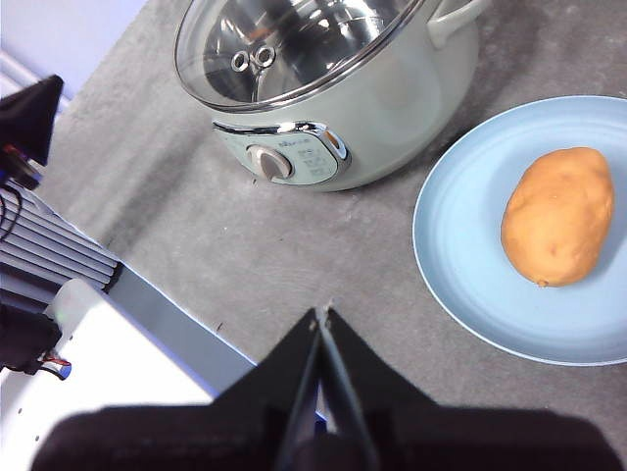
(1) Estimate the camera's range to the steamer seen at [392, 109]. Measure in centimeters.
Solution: Estimated at 32.6 cm.
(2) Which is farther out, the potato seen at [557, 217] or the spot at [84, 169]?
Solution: The spot at [84, 169] sits farther back.
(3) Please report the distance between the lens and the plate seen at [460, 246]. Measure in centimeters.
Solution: Roughly 34.2 cm.
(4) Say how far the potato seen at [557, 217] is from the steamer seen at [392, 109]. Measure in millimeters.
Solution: Looks like 135 mm.
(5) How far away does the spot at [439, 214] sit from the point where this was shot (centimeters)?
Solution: The spot at [439, 214] sits about 35.7 cm away.
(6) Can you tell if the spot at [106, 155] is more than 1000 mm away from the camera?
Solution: No
